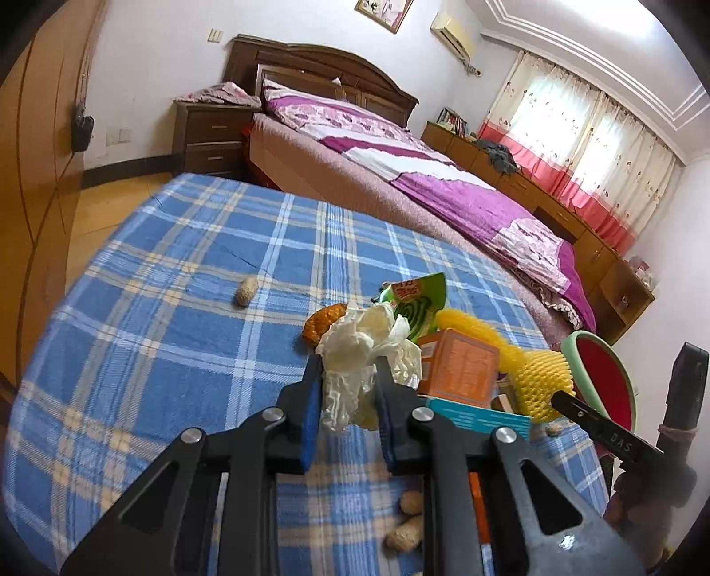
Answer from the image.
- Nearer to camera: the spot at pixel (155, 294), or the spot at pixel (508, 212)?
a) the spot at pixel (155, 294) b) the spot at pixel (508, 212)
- a
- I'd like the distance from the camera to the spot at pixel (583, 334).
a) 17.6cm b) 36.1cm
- b
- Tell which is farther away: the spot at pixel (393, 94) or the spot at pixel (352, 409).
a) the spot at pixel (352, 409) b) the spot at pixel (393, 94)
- b
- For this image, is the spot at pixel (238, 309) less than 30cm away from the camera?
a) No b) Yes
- b
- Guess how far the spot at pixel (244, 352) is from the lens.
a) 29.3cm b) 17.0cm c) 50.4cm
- b
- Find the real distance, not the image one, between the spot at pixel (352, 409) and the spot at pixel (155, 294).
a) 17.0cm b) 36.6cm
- a
